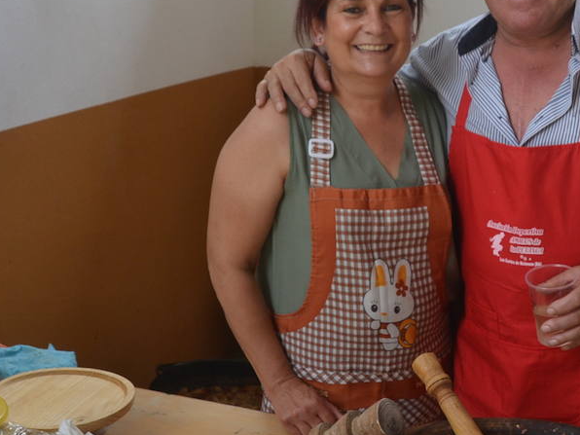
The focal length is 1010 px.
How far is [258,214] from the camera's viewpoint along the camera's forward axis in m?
2.10

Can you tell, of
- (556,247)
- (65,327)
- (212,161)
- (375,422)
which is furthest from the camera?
(212,161)

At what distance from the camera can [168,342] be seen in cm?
392

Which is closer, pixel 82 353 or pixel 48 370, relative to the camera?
pixel 48 370

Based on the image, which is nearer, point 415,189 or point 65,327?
point 415,189

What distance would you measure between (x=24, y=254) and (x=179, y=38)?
1100mm

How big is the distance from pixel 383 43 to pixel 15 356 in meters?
1.05

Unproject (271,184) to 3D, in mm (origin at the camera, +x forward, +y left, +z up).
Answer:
(2093, 35, 68)

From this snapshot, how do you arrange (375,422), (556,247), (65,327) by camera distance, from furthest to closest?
(65,327), (556,247), (375,422)

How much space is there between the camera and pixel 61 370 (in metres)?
2.07

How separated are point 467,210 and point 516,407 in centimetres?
43

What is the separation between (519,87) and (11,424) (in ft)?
3.98

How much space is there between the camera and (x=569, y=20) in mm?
2124

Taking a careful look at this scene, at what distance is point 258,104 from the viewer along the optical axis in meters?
2.20

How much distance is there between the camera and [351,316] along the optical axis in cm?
209

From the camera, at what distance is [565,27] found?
2131 millimetres

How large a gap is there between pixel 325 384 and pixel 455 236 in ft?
1.42

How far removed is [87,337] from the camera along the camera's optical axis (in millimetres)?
3390

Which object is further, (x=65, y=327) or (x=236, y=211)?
(x=65, y=327)

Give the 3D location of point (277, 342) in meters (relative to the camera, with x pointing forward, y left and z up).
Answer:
(2.17, 0.02, -0.27)

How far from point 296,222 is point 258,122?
227 millimetres

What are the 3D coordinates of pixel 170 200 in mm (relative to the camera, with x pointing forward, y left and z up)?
(3821, 438, 61)

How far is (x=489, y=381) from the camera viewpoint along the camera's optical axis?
2165 millimetres
